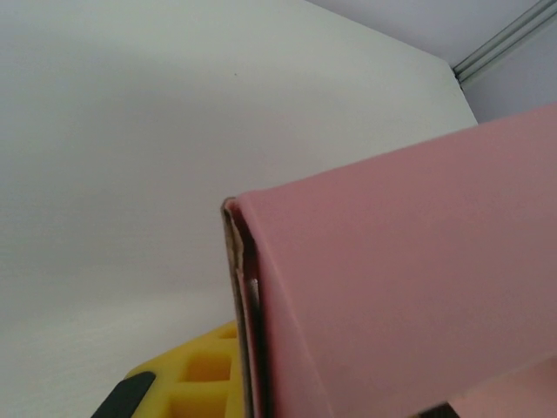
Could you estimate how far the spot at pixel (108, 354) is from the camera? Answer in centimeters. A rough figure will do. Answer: around 19 cm
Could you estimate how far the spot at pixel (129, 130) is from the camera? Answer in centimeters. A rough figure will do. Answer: around 26 cm
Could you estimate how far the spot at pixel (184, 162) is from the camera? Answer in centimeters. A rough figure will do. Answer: around 27 cm
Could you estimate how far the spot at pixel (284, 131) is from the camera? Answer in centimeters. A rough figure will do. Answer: around 35 cm
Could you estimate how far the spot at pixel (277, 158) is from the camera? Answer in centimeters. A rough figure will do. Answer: around 33 cm
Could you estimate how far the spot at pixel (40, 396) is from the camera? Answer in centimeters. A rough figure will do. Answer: around 17 cm
